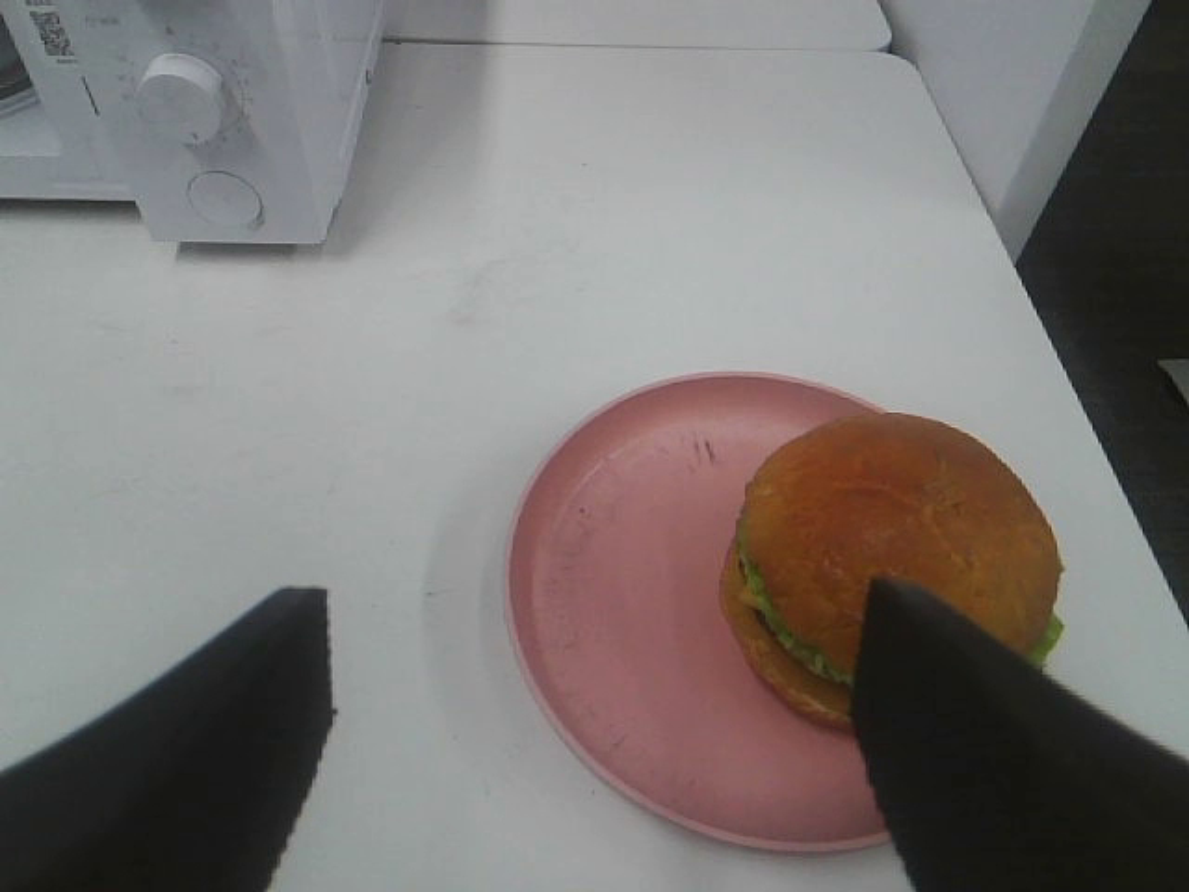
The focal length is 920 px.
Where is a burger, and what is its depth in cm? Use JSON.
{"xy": [894, 541], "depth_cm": 30.3}
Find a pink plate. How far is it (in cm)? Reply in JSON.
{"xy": [614, 614], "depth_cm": 38.6}
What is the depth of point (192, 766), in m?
0.082
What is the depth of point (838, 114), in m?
0.644
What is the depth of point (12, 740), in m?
0.350
